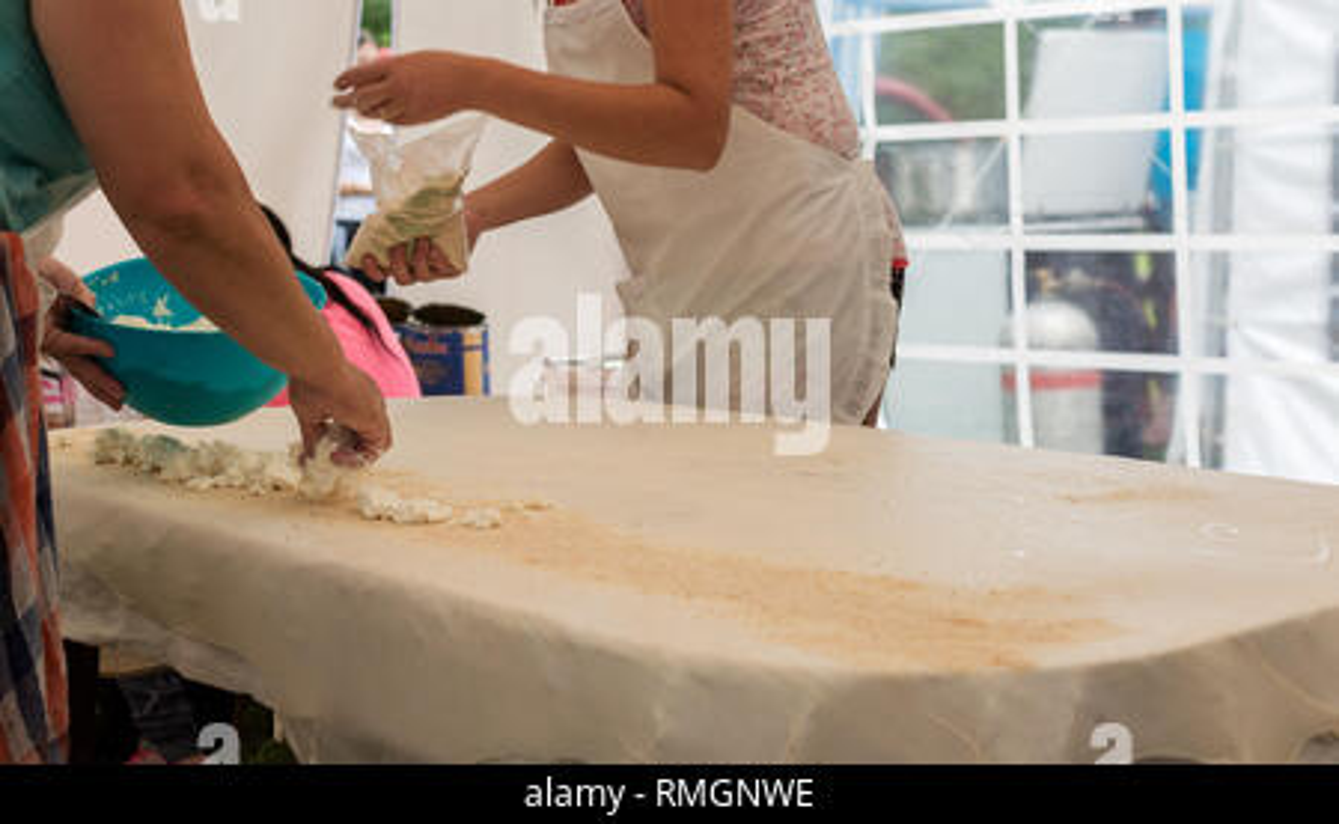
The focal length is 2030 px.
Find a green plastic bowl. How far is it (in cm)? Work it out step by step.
Position in the image: (177, 352)
Edges: (84, 281), (272, 400)
Size in pixels = sqrt((272 - 84)^2 + (400 - 281)^2) = 222 px
True size ≈ 24.0 cm
Distance from the camera = focal length * true size / size in pixels = 2030 * 24.0 / 222 = 219.5 cm
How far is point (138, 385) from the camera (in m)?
2.189
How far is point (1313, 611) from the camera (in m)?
1.723
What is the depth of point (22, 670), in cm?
173.7
